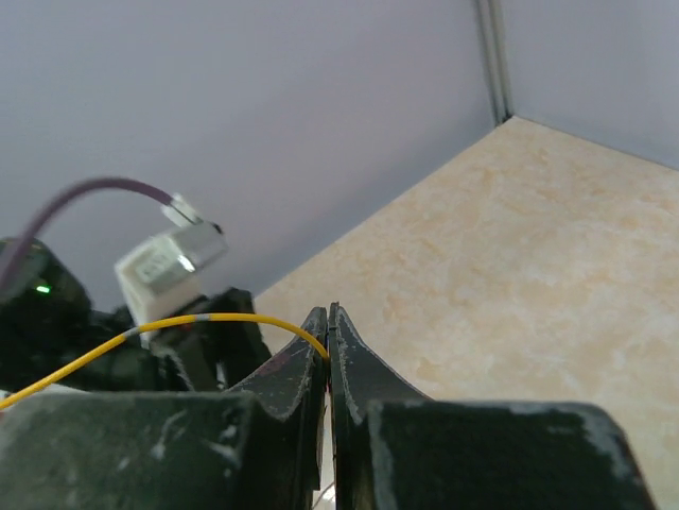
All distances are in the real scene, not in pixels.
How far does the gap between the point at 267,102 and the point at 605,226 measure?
529 mm

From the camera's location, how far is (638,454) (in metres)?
0.395

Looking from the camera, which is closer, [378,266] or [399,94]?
[378,266]

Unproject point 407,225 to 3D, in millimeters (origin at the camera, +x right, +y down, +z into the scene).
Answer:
(120, -57, 732)

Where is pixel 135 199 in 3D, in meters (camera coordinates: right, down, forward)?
(-0.317, -0.092, 0.642)

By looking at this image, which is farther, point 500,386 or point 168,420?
point 500,386

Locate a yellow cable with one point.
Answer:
(244, 316)

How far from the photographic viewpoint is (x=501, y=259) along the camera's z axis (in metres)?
0.605

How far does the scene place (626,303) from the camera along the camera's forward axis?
1.618 feet

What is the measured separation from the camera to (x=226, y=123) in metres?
0.642

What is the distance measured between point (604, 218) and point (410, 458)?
2.192 feet

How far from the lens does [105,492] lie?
0.096ft

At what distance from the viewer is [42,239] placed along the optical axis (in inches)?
24.24

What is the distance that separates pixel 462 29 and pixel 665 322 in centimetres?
56.8

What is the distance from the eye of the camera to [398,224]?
74.3cm

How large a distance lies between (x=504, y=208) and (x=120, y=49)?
1.962 ft

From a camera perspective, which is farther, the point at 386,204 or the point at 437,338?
the point at 386,204

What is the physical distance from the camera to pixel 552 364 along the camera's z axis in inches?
18.92
